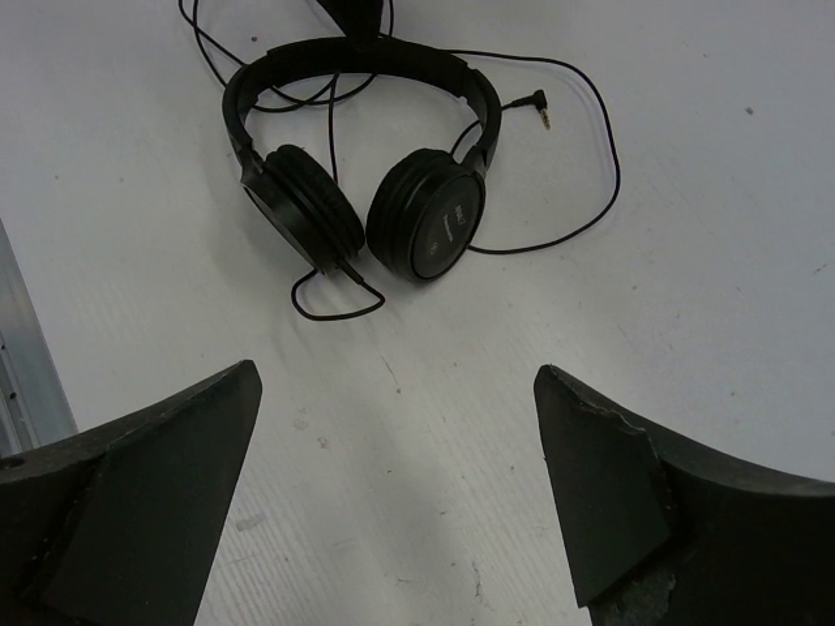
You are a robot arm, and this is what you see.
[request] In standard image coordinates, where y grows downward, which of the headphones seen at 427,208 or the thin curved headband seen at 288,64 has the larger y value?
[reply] The headphones
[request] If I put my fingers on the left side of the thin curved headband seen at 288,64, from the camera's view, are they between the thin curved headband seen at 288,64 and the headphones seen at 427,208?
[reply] No
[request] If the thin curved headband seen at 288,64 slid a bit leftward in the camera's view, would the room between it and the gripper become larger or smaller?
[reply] Larger
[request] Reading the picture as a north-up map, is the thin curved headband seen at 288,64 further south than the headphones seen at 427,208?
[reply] No
